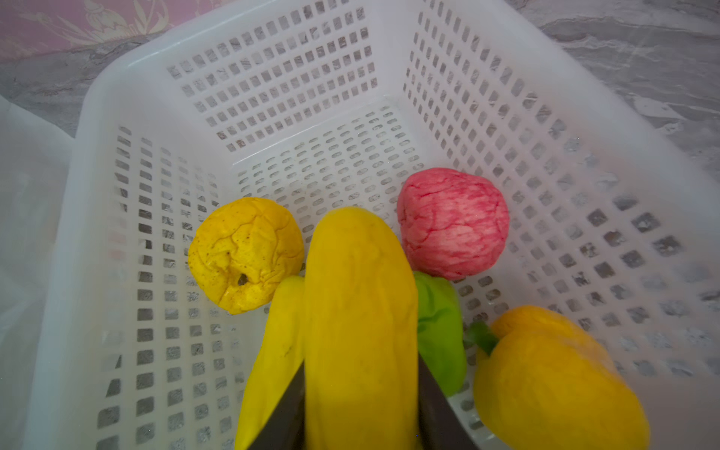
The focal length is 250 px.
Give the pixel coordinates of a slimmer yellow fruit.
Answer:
[276, 342]

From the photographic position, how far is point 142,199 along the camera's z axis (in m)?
0.171

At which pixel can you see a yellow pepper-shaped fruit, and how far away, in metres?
(546, 369), 0.108 metres

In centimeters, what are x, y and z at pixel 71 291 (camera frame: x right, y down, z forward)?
(-13.4, 3.1, 11.6)

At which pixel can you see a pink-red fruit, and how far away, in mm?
(452,221), 141 mm

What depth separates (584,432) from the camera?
0.100m

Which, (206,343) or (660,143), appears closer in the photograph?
(660,143)

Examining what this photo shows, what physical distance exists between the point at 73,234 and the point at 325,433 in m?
0.160

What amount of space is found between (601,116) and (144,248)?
24.7cm

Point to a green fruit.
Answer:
[440,324]

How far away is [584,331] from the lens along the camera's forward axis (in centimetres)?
12.9

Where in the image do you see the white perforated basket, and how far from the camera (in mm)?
(273,78), 226 mm

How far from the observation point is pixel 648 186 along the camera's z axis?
0.095 meters

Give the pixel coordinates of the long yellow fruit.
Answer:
(358, 293)

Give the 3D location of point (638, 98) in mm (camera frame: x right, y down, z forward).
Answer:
(248, -102, 226)

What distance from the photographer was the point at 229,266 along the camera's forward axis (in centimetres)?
15.4

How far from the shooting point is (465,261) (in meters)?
0.142

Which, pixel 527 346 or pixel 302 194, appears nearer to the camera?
pixel 527 346

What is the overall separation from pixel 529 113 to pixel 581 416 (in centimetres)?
13.0

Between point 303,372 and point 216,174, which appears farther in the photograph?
point 216,174

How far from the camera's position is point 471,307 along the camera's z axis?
178mm

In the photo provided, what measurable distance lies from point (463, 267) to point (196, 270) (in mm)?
158

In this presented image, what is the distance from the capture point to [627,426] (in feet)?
0.323
